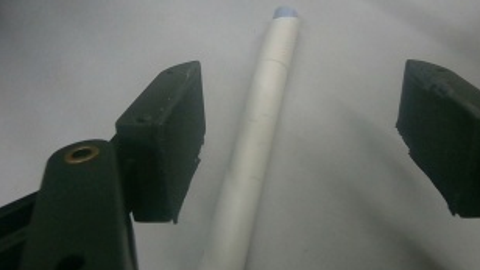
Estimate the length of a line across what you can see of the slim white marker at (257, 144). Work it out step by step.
Physical size ≈ 1.1 cm
Endpoints: (237, 139), (270, 148)
Size in pixels = √((270 - 237)² + (148 - 139)²) = 34 px
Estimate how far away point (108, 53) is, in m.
0.15
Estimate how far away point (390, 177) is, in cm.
11.1
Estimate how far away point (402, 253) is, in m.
0.10
